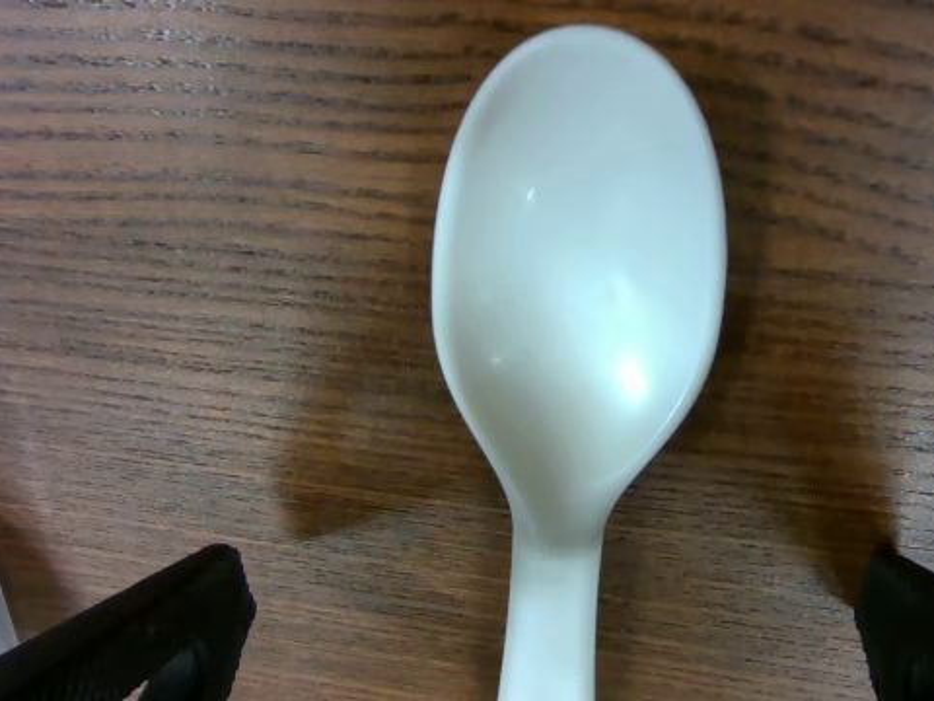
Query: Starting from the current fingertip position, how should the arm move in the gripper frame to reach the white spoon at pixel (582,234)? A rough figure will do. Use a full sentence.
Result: My fingers reach the white spoon at pixel (582,234) once I move 0 centimeters to the right, 5 centimeters up and 1 centimeter back.
